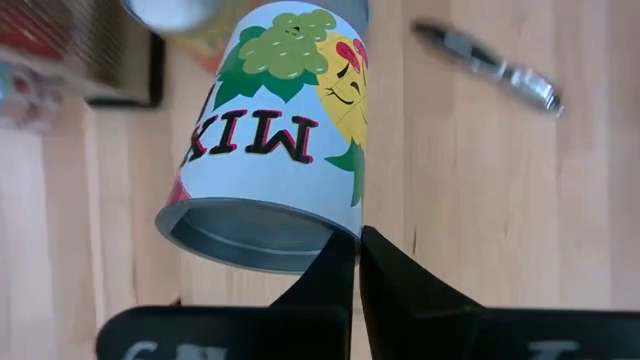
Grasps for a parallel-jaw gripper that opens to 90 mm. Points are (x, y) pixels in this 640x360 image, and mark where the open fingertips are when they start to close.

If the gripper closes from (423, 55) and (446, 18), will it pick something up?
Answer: No

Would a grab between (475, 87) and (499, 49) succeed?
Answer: Yes

